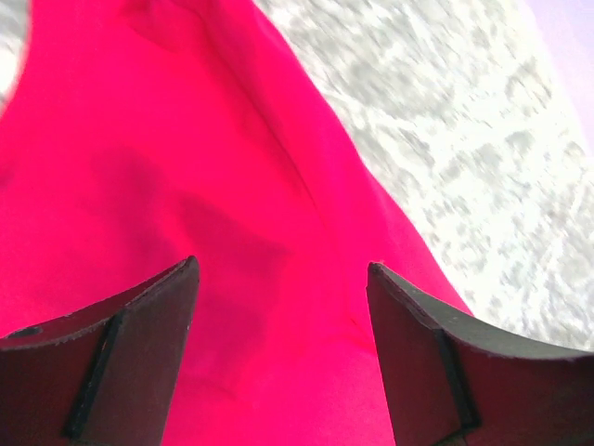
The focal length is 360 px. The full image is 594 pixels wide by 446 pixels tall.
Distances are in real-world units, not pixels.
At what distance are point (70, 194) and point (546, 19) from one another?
0.397 m

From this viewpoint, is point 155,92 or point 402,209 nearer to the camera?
point 155,92

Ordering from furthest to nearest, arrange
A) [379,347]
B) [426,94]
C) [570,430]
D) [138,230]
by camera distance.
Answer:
[426,94] > [138,230] > [379,347] > [570,430]

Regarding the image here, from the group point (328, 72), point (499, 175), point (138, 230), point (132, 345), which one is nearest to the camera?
point (132, 345)

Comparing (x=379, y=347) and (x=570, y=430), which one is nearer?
(x=570, y=430)

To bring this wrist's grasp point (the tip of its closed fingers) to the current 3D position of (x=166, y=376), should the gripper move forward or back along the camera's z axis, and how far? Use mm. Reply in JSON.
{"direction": "back", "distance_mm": 33}

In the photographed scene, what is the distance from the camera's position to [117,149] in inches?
7.04

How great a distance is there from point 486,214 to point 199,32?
292mm

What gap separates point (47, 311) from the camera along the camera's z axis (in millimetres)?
179

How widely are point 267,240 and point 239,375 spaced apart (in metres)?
0.088

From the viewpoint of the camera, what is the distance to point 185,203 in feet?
0.655

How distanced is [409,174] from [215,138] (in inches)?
6.24

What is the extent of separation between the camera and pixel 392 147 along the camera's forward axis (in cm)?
27.2

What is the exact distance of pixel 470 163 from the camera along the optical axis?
1.042ft

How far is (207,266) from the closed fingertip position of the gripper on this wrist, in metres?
0.078

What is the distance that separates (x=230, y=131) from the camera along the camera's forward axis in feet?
0.666

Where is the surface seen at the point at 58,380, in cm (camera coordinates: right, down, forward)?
(-4.2, 2.8, 6.4)

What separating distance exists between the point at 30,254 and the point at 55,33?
102 mm

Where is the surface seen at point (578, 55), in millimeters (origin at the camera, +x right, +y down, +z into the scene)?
(257, -155, 327)

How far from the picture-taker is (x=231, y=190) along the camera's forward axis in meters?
0.208

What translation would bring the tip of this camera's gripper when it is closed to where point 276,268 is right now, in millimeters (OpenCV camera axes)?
(-6, 9, 77)

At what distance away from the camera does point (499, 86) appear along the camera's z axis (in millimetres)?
321

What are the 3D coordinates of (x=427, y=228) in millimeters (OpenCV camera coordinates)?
(111, 2, 305)

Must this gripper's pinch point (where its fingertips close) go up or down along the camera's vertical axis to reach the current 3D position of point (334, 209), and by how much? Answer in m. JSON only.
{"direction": "up", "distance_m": 0.028}

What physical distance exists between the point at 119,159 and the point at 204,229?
58 mm

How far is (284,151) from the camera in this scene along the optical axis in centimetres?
21.5

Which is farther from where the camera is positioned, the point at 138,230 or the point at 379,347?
the point at 138,230
